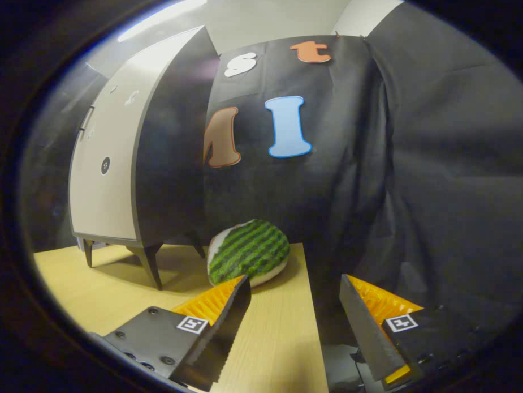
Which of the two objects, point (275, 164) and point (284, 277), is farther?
point (275, 164)

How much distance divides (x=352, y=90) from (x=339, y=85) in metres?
0.060

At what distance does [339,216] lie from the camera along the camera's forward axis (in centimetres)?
67.0

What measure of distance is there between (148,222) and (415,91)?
0.882 meters

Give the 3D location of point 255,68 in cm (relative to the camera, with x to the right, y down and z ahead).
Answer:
(-7.8, -73.5, 72.3)

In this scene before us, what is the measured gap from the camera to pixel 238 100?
73.6 centimetres

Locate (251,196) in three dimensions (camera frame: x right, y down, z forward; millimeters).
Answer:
(-42, 1, 747)

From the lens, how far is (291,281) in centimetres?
40.2

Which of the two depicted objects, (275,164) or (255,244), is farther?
(275,164)

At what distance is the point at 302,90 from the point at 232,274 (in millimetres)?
803

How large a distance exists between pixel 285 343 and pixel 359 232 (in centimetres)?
63.9

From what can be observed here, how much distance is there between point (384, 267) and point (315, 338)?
0.667 metres

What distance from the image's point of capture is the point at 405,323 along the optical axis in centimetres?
4.6

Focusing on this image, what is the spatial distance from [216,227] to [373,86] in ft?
3.253

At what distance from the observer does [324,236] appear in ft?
2.300

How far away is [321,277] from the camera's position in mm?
735

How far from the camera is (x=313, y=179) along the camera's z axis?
677mm

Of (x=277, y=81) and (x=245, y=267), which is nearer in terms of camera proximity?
(x=245, y=267)

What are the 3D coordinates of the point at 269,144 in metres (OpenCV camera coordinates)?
(0.027, -0.239, 0.714)

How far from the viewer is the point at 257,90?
0.717 meters

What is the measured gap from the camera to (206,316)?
0.084 m
